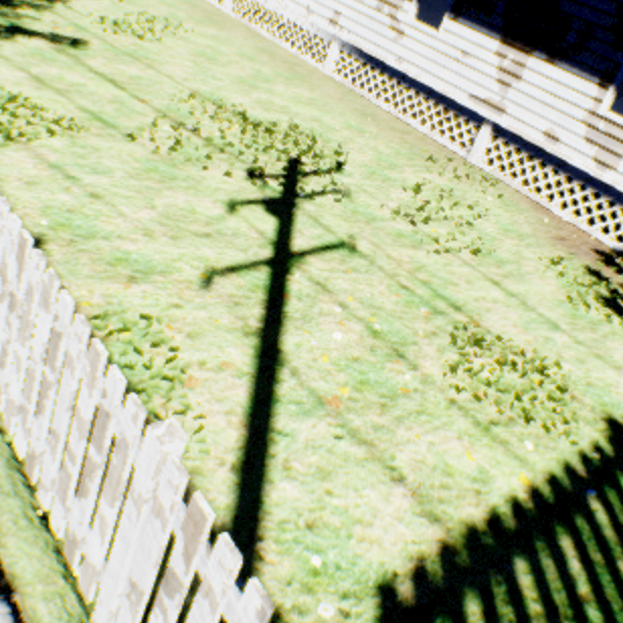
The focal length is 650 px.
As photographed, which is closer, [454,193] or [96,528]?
[96,528]

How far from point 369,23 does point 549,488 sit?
12.3m

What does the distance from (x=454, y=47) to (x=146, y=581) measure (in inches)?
493

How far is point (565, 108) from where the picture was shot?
11333 millimetres

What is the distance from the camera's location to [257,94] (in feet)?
40.3

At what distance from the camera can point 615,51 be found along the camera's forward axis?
10.5 metres

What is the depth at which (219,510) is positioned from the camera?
420 cm

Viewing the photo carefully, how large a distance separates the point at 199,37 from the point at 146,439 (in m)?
14.0

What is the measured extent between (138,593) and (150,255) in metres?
3.81

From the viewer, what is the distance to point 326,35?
15648mm

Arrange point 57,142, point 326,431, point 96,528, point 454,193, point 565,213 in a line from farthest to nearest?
point 565,213 > point 454,193 > point 57,142 > point 326,431 > point 96,528

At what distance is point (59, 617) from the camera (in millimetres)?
3309

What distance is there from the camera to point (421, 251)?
27.8 feet

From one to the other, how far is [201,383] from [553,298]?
5.43 metres

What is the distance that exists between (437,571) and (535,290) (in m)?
5.18

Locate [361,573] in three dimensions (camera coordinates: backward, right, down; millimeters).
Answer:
(-4149, 314, 1546)

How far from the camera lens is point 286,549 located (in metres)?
4.12

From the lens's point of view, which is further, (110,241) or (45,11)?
(45,11)

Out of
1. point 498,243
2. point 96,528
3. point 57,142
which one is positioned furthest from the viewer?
point 498,243

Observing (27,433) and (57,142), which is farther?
(57,142)

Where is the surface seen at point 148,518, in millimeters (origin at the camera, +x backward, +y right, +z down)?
(-2855, -661, 830)

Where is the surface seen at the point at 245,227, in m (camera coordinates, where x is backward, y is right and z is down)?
(-7.42, -0.74, -1.00)

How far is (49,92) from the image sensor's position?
29.3 ft
